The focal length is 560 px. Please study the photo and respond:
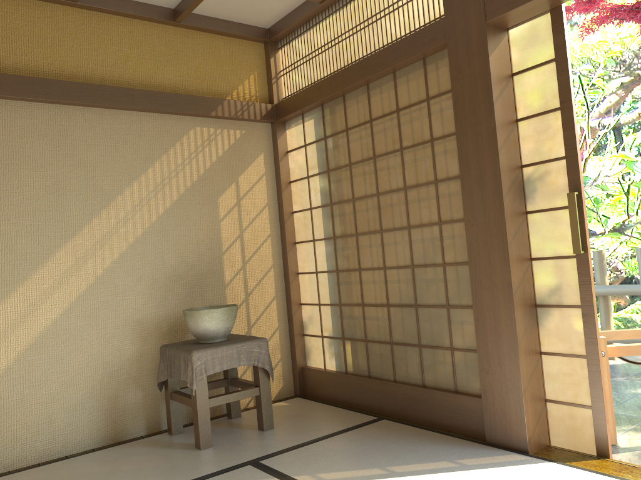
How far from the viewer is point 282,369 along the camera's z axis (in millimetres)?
4445

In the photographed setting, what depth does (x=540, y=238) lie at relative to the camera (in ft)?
9.57

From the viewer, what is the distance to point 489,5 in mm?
2863

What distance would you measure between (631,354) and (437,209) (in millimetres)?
1357

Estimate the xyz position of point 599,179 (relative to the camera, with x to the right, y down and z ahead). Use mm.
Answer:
(4046, -874, 8036)

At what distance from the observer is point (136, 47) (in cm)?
394

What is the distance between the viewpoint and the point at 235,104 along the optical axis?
430 centimetres

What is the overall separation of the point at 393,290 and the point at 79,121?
235cm

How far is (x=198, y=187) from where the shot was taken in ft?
13.6

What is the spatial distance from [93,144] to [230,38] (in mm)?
1428

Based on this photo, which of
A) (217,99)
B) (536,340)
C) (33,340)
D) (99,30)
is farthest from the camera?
(217,99)

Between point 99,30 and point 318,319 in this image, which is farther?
point 318,319

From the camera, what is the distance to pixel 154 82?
13.1ft

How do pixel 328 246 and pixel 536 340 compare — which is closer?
pixel 536 340

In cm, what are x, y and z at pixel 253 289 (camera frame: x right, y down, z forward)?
(-52, 39, 435)

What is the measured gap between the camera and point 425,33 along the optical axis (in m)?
3.21

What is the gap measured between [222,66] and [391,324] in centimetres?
238

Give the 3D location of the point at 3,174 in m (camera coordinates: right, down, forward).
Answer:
(-1.93, -0.40, 3.37)

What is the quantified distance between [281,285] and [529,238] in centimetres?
214

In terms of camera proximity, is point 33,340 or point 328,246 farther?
point 328,246

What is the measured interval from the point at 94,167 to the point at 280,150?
4.79 ft

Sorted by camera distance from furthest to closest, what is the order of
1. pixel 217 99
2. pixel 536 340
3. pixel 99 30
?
pixel 217 99 > pixel 99 30 > pixel 536 340

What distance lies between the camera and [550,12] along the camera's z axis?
280 cm
